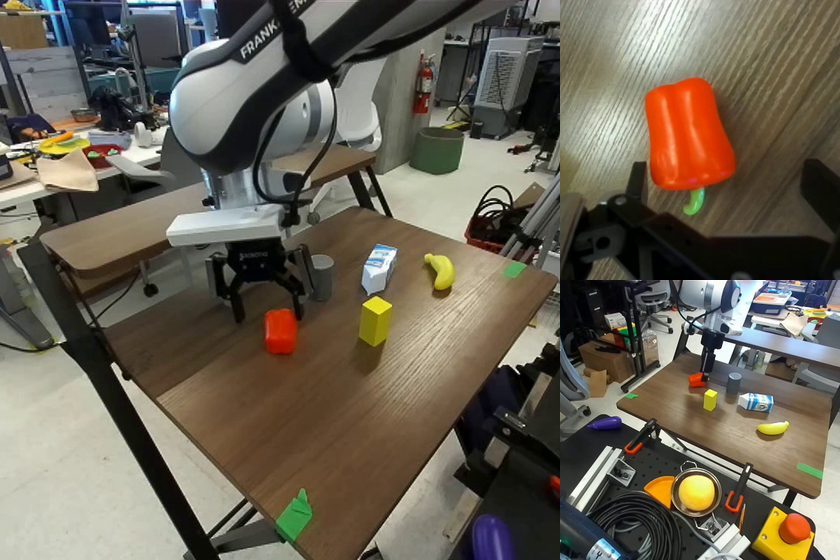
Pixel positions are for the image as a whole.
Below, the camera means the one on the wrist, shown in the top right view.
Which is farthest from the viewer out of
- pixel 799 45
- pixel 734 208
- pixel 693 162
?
pixel 734 208

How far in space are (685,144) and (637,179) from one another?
3.2cm

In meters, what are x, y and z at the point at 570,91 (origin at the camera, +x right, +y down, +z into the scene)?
(-0.089, -0.034, 0.190)

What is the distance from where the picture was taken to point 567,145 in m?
0.20

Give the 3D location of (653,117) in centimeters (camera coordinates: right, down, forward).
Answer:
(-2.5, -1.2, 15.2)

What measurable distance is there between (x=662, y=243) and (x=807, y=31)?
143 millimetres

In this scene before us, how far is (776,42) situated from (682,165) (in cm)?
9.0

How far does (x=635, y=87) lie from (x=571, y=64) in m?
0.05

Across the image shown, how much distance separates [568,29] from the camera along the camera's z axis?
0.18 meters

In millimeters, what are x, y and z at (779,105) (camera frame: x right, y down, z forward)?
(47, -21, 174)

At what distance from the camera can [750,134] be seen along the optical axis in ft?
0.59

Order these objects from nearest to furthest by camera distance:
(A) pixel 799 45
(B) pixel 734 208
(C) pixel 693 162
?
(C) pixel 693 162 < (A) pixel 799 45 < (B) pixel 734 208

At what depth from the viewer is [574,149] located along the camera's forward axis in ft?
0.64

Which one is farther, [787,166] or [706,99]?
[787,166]

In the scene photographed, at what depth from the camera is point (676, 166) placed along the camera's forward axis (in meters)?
0.15

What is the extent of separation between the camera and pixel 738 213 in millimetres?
188

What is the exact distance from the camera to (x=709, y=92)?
0.498 ft

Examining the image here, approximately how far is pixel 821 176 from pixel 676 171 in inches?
2.83

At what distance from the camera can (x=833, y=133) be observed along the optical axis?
0.17 metres

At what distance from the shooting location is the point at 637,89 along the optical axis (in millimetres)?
184

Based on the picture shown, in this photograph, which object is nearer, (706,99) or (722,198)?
(706,99)

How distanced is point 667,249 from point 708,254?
0.040ft

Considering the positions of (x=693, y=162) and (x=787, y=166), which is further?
(x=787, y=166)
